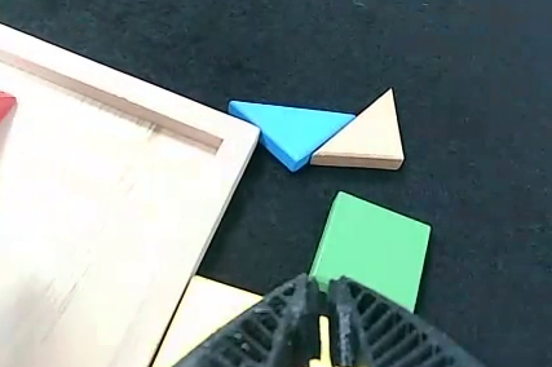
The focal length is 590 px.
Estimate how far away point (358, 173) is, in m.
0.21
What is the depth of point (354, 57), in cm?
23.7
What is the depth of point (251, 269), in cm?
18.5
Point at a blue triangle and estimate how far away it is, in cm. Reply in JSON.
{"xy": [291, 127], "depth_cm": 20.4}
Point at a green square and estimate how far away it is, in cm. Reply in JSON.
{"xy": [372, 251], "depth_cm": 18.8}
